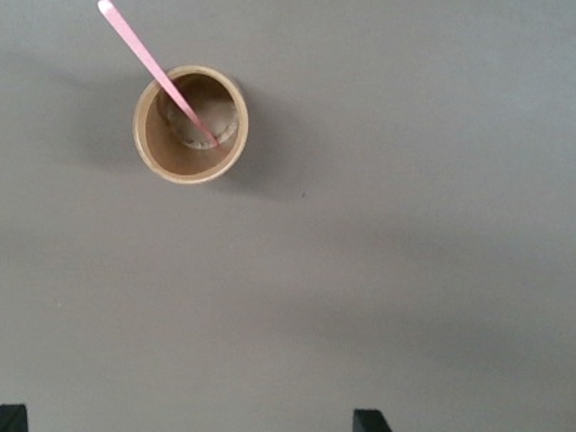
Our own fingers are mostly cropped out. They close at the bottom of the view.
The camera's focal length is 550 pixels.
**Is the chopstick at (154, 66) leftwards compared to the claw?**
yes

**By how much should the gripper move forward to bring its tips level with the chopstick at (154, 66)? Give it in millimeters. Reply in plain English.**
In the gripper's forward direction, the gap from the tips to the chopstick at (154, 66) measures 201 millimeters.

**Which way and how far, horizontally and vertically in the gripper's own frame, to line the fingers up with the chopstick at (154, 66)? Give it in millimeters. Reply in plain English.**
In gripper coordinates, pointing the fingers straight at the chopstick at (154, 66) calls for a shift of 36 millimeters to the left and 135 millimeters up.

